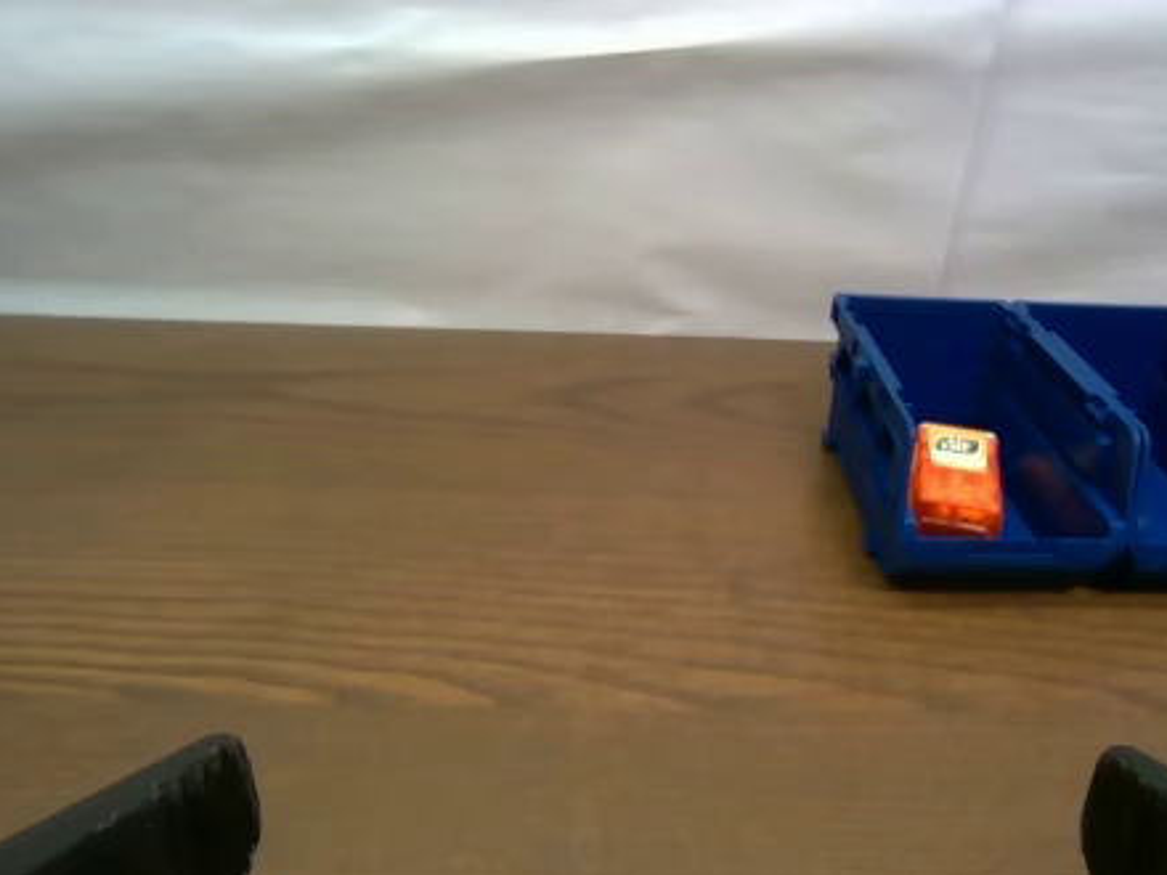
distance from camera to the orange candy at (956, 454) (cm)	39.6
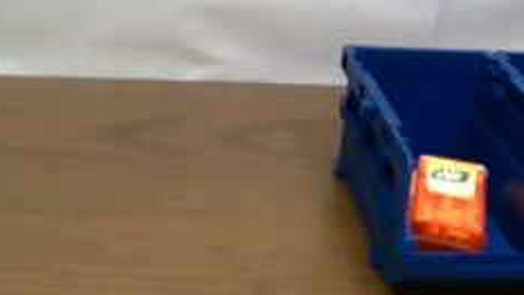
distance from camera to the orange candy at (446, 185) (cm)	39.4
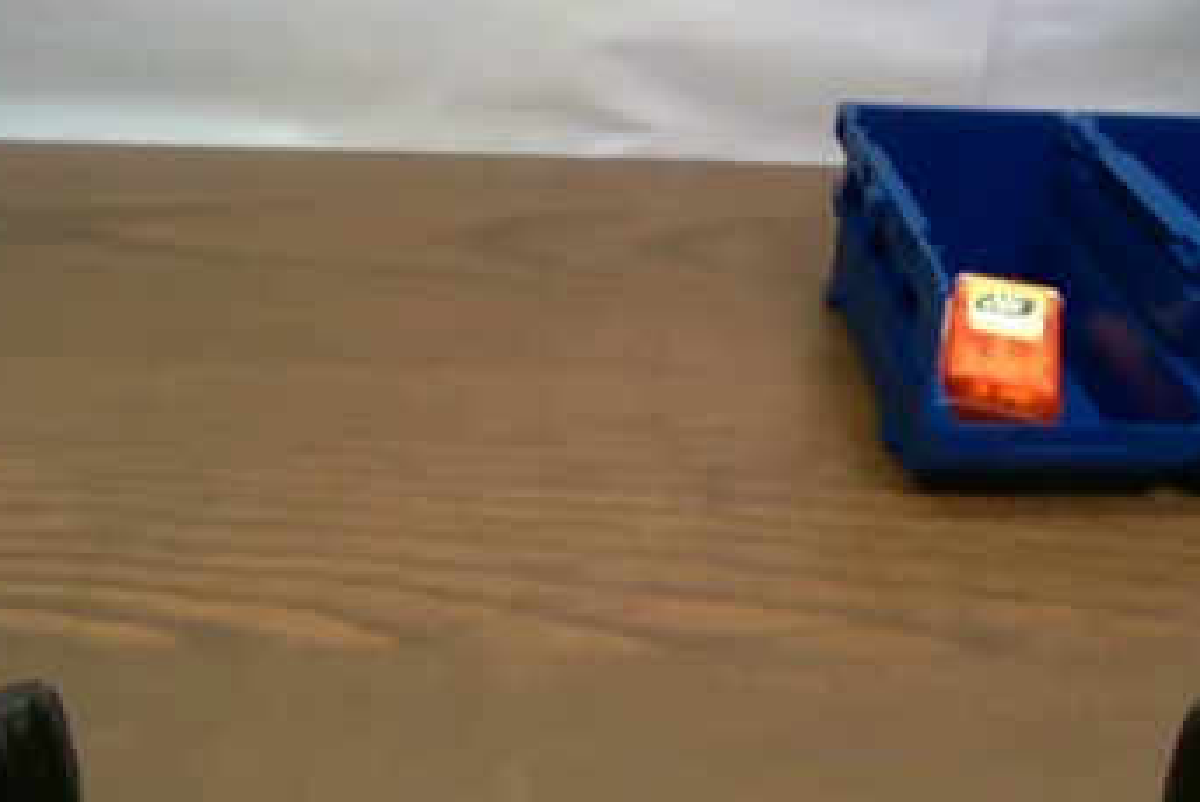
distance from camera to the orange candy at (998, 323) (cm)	39.3
